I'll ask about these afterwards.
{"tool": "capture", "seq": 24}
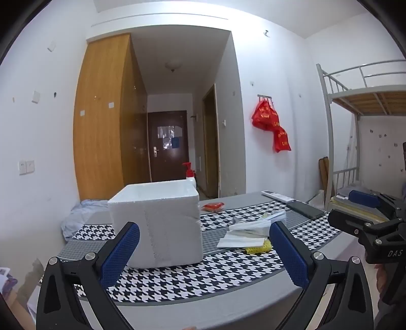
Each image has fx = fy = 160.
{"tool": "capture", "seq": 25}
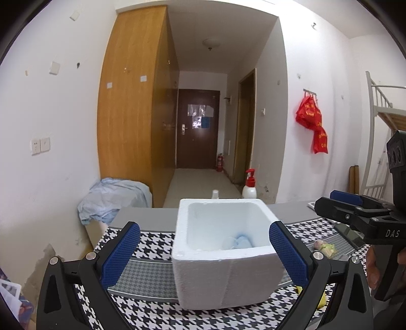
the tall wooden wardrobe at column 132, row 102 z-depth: 3.9 ft.
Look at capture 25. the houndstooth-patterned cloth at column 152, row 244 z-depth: 1.3 ft.
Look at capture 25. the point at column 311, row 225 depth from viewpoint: 1.6 ft.
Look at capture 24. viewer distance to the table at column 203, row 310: 0.6 ft.
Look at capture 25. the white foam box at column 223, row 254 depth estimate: 0.6 ft.
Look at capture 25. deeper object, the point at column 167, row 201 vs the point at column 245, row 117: The point at column 245, row 117.
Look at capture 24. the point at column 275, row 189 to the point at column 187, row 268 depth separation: 4.7 ft.
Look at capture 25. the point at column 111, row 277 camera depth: 0.2 ft.
